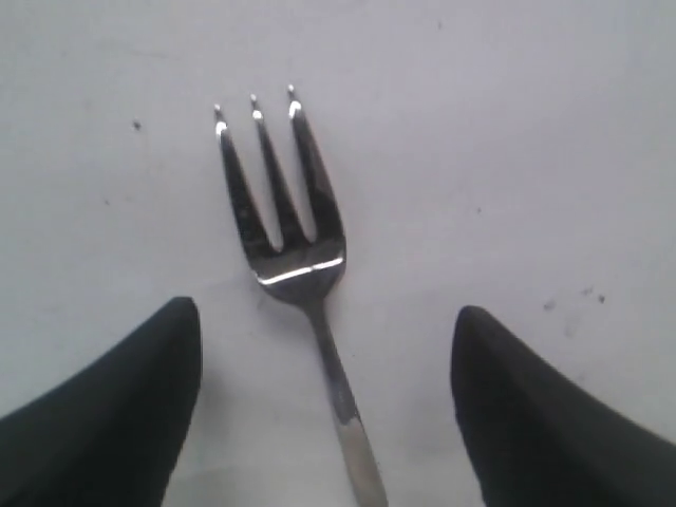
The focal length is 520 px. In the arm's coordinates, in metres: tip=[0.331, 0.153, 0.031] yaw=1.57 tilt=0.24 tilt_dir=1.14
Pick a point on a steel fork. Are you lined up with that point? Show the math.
Steel fork: pixel (286, 233)
Going straight down, the gripper lands at: (314, 309)
Error right in the picture ≈ -0.007 m
Error up in the picture ≈ 0.022 m
Picture right, in the arm's axes = (cos(yaw), sin(yaw)) = (cos(1.57), sin(1.57)) = (0.001, 1.000)
Picture up, in the arm's axes = (-sin(yaw), cos(yaw)) = (-1.000, 0.001)
Move = error right × picture right + error up × picture up = -0.007 × (0.001, 1.000) + 0.022 × (-1.000, 0.001) = (-0.022, -0.007) m
Target = tip + move = (0.331, 0.153) + (-0.022, -0.007) = (0.309, 0.146) m
Distance to move = √((-0.022)² + (-0.007)²) = 0.023 m
Lined up (within 0.02 m)? 0.023 ≥ 0.02, so no
